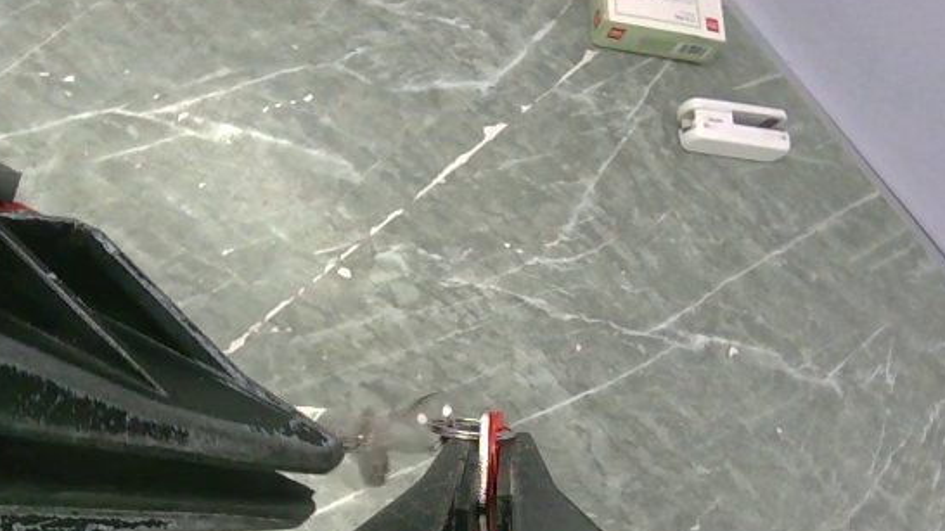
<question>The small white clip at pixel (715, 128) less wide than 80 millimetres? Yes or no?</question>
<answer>yes</answer>
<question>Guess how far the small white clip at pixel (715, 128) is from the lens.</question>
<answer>565 millimetres</answer>
